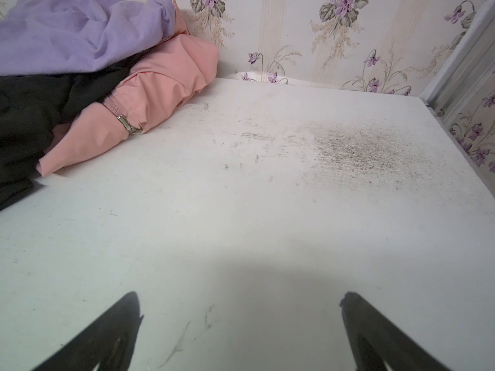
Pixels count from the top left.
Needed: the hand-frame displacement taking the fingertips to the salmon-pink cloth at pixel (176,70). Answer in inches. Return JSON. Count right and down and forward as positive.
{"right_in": -3.2, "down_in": -3.5, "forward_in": 10.1}

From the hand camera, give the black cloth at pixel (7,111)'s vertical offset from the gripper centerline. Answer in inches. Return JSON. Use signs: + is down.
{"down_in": -2.2}

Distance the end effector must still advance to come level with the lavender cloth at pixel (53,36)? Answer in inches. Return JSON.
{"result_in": 8.9}

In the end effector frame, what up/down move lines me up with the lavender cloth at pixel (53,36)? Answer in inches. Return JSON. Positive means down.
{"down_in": -4.8}

